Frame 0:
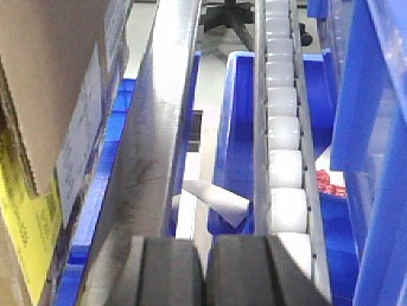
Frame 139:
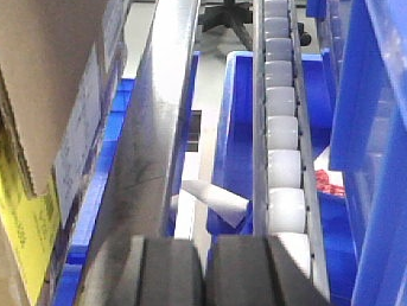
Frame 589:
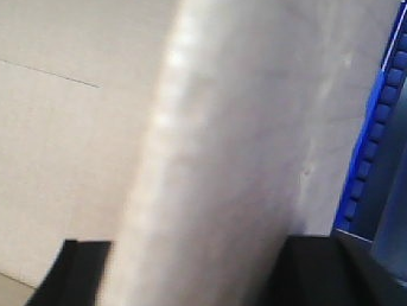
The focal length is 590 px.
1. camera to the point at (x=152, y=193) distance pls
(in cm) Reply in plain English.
Estimated at 6.4cm.
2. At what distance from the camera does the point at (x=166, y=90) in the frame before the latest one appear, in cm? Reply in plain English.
About 39.1cm.
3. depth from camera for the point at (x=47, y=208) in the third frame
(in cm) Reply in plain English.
I'd estimate 35.7cm.
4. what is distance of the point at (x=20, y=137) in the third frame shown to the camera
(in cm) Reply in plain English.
The camera is 36.3cm from the point at (x=20, y=137) in the third frame shown.
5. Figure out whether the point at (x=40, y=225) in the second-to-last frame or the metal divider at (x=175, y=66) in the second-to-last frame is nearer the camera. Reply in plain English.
The point at (x=40, y=225) in the second-to-last frame sits closer.
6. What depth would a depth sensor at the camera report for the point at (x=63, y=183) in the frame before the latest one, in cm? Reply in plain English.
The point at (x=63, y=183) in the frame before the latest one sits about 29.2cm away.
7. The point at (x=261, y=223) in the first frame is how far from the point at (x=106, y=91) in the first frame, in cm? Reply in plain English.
14.0cm or so.
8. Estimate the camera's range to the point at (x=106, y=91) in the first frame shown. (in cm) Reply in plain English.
40.3cm or so.
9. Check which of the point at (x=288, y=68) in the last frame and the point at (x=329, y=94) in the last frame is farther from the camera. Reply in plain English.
That would be the point at (x=329, y=94) in the last frame.
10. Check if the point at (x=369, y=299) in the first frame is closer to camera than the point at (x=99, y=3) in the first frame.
yes
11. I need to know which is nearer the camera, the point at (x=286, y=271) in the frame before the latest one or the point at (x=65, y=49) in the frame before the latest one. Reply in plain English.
It's the point at (x=286, y=271) in the frame before the latest one.
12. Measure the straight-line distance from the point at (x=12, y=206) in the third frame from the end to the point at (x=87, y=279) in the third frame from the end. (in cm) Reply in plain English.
That's roughly 9.1cm.
